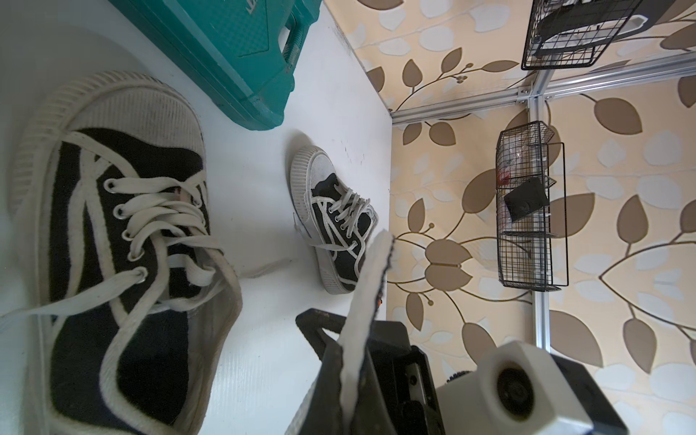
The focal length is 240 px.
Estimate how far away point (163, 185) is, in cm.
16.0
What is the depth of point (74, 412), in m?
0.118
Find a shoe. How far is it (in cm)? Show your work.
Location: (337, 216)
Edges: (305, 227), (369, 203)
Size in the image = √((369 - 305)² + (227 - 203)²) = 68 px
Actual size ≈ 10.4 cm
Depth = focal length · actual size / size in the image = 240 · 10.4 / 68 = 36.7 cm
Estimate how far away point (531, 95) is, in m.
0.673
